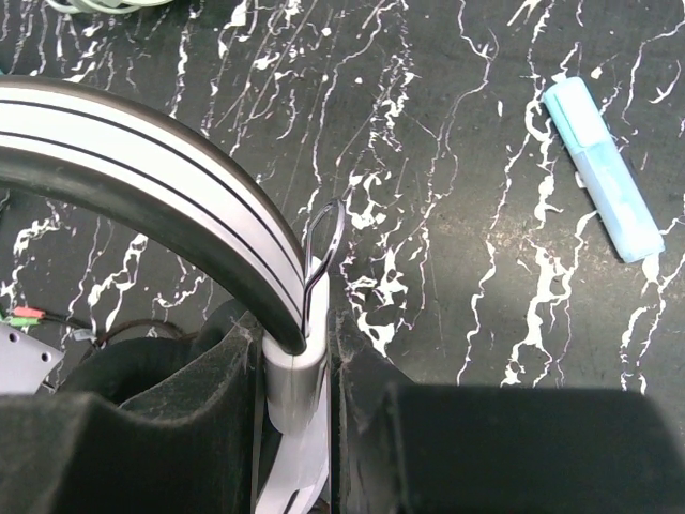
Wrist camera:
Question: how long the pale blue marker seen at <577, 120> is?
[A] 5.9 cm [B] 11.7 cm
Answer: B

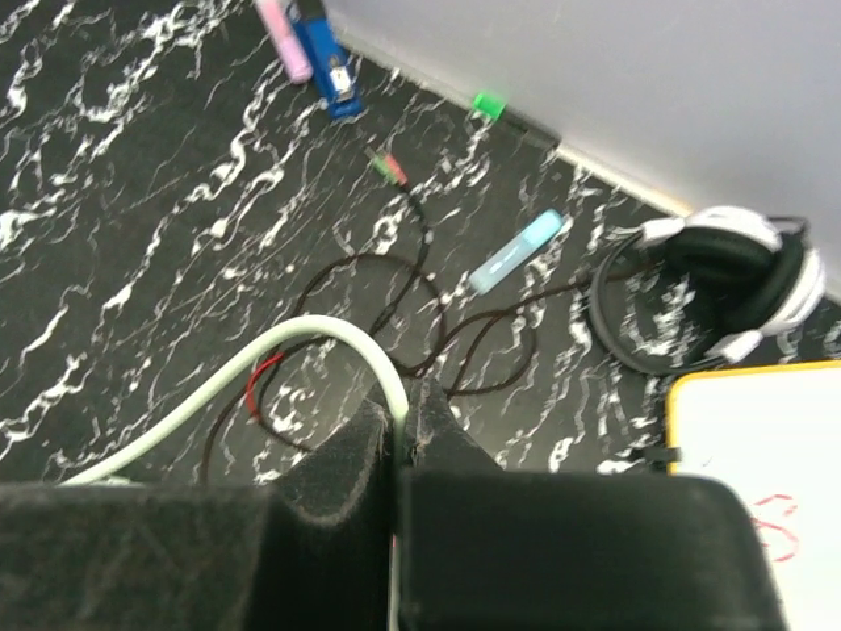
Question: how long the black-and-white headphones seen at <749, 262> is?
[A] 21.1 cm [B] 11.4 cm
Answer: A

